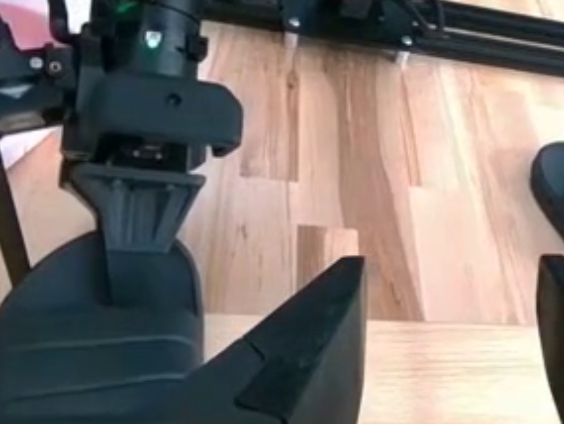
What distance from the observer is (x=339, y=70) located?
57.8 cm

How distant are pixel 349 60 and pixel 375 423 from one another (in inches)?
13.96

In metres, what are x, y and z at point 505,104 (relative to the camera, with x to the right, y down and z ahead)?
(0.214, -0.103, 0.587)

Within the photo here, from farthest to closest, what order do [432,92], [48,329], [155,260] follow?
[432,92]
[155,260]
[48,329]

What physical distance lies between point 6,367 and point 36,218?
0.604ft

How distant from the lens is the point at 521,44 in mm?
636

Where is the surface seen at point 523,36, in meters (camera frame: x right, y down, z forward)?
(0.258, -0.188, 0.647)

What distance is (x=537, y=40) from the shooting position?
64.8cm

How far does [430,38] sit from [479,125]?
0.11m

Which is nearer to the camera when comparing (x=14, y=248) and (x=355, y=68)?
(x=14, y=248)

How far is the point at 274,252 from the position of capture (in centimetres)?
45.1

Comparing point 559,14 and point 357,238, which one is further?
point 559,14

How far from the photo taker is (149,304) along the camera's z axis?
1.017ft

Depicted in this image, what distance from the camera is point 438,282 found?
1.484 ft

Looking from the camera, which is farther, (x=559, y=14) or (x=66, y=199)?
(x=559, y=14)

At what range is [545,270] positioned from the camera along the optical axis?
0.315ft

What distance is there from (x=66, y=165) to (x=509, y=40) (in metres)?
0.48

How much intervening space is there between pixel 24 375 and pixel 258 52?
0.37m

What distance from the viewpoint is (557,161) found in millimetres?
510

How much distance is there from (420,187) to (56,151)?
0.876ft

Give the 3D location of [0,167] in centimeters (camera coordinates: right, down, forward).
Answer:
(-11.1, -1.9, 28.2)

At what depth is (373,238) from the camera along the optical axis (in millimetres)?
468

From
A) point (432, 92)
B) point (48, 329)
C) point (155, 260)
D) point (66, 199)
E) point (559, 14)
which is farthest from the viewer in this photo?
point (559, 14)
